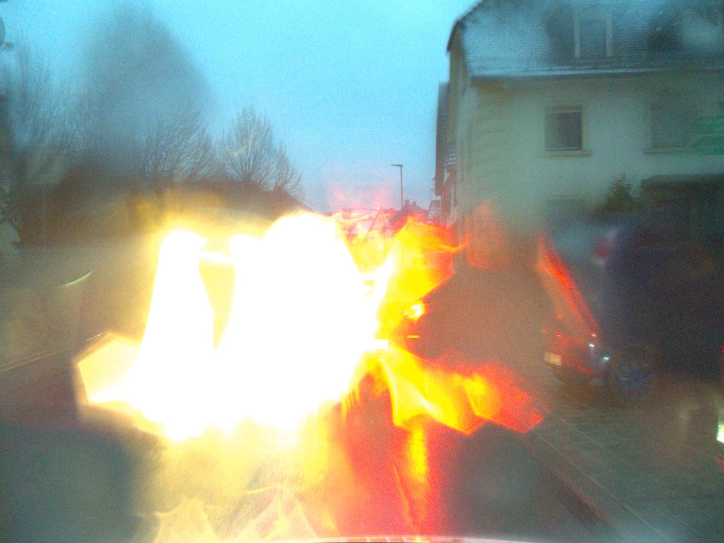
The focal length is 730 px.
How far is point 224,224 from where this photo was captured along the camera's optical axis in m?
42.3

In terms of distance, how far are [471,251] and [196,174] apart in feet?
48.1

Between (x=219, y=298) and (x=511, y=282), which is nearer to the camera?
(x=219, y=298)

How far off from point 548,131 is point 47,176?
16.3 metres

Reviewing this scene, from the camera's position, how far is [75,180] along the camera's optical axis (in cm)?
1734

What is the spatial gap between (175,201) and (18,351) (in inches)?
845

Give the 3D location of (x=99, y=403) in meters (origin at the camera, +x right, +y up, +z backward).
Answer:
(-2.91, -1.39, -8.13)

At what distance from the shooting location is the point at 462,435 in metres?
6.58

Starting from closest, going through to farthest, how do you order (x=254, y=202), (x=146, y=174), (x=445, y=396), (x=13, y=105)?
(x=445, y=396), (x=13, y=105), (x=146, y=174), (x=254, y=202)

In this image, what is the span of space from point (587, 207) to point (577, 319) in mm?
14523

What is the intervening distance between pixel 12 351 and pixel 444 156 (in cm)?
2667

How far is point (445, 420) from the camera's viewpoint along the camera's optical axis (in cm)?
746

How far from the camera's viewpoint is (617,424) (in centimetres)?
689

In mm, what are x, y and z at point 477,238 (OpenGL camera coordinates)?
(3671, 990, -23134)

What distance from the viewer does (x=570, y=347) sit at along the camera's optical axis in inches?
310

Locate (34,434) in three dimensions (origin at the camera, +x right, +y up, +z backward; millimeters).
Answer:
(-3018, -1434, -6773)

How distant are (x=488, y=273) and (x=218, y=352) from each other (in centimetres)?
861

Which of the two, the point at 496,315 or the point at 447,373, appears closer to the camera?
the point at 447,373

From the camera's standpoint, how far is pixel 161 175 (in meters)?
31.3

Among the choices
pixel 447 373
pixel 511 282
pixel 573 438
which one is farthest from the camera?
pixel 511 282

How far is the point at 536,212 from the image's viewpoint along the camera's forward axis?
2151 cm

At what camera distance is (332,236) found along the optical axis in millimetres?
38849

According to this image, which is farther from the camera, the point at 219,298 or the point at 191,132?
the point at 191,132
